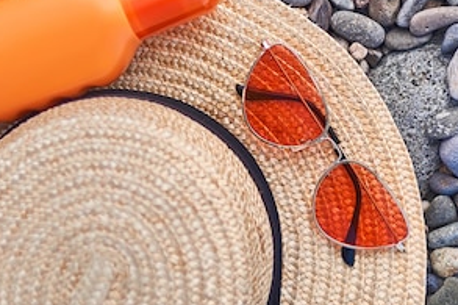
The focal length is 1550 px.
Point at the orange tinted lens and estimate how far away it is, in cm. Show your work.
Pixel: (283, 99)
Endpoints: (264, 50), (300, 144)
Span in pixels = √((300 - 264)² + (144 - 50)²) = 101 px
True span ≈ 5.8 cm
Depth = focal length × true span / span in pixels = 1550 × 5.8 / 101 = 89.0 cm
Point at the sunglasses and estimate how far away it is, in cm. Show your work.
Pixel: (308, 125)
Endpoints: (257, 58), (382, 246)
Span in pixels = √((382 - 257)² + (246 - 58)²) = 226 px
True span ≈ 13.0 cm
Depth = focal length × true span / span in pixels = 1550 × 13.0 / 226 = 89.2 cm
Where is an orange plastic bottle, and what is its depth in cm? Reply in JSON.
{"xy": [49, 43], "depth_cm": 84.4}
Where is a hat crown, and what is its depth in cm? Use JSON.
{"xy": [97, 279], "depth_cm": 81.5}
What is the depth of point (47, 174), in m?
0.819
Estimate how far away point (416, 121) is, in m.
0.991
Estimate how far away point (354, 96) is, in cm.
91.6
